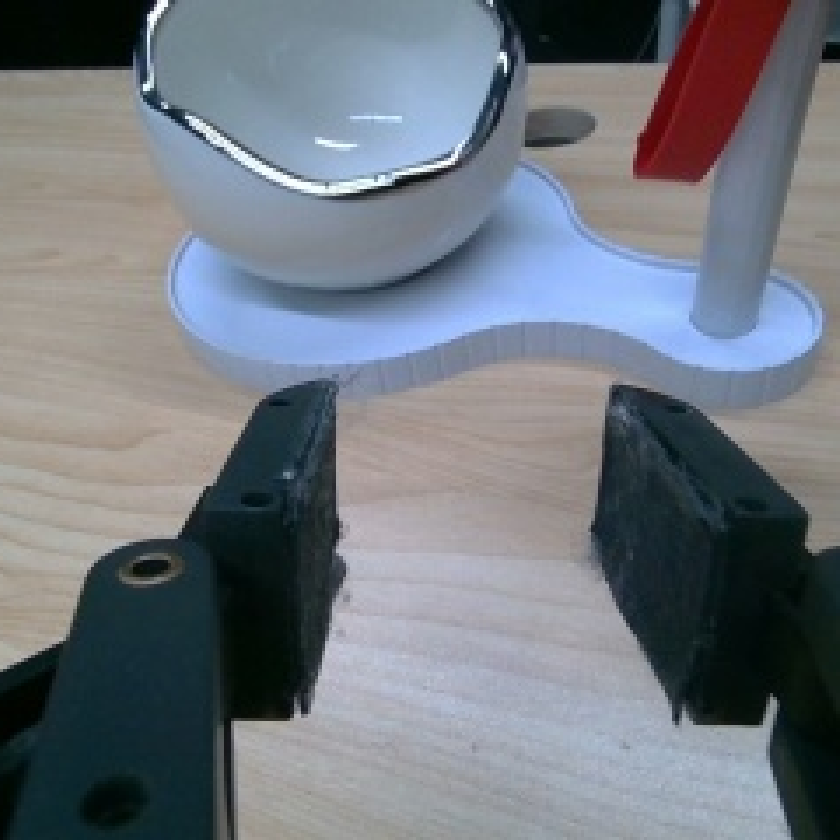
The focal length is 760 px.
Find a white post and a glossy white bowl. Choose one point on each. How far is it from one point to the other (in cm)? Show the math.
White post: at (750, 180), depth ≈ 20.3 cm
Glossy white bowl: at (334, 110), depth ≈ 31.3 cm
Difference in the image plane ≈ 13.8 cm
Depth difference = 31.3 - 20.3 = 11.0 cm
Straight-line distance = √(difference in the image plane² + depth difference²) = √(13.8² + 11.0²) = 17.6 cm
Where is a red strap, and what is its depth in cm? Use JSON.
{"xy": [733, 33], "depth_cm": 17.1}
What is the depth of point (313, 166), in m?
0.306
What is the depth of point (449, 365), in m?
0.261
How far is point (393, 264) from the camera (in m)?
0.254
